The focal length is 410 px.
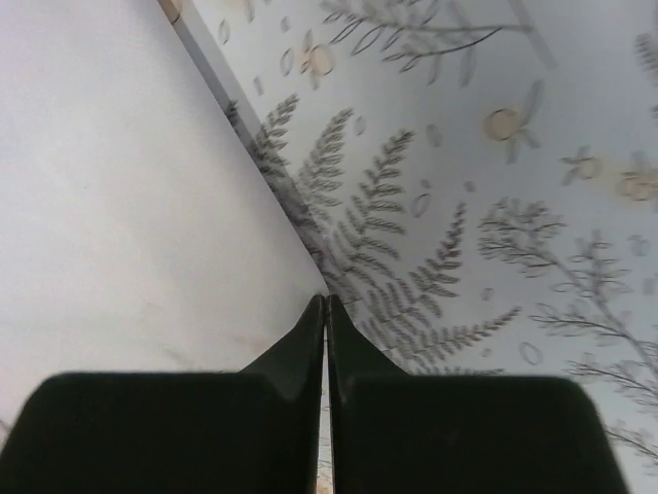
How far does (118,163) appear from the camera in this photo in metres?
0.151

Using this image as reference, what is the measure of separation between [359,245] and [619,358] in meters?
0.098

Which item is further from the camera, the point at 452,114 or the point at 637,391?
the point at 637,391

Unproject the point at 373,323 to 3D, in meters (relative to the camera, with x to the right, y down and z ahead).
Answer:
(0.017, 0.028, 0.158)

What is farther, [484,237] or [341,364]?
[484,237]

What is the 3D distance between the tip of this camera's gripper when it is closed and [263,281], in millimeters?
28

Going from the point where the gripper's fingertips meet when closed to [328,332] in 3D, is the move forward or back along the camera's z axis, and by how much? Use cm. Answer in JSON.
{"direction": "back", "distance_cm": 4.2}

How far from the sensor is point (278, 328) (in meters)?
0.168

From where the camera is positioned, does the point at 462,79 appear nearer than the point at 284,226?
Yes

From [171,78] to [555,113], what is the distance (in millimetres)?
119

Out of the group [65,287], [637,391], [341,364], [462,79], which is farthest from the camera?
[65,287]

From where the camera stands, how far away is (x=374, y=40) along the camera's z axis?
0.114 m

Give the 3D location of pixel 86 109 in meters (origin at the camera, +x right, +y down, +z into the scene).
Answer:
(-0.088, -0.051, 0.145)

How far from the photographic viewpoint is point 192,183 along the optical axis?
14.8 centimetres

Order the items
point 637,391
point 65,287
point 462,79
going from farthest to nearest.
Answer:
point 65,287 → point 637,391 → point 462,79

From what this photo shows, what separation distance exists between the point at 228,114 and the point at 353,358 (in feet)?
0.302

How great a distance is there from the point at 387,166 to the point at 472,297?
0.056m

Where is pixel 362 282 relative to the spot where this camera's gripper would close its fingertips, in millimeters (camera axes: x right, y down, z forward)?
(14, -8, 2)

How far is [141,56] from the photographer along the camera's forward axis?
0.132 m

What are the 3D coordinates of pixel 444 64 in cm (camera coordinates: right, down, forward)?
(3.2, -5.2, 11.2)

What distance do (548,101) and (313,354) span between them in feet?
0.303

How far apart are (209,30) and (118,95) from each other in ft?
0.137

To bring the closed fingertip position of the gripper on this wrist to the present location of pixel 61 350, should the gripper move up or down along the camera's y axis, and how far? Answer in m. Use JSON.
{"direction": "down", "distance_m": 0.033}

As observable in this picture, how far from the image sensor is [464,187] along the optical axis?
126 mm

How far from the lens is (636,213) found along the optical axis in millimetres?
116

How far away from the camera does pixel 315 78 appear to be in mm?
123

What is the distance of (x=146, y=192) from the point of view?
15.4cm
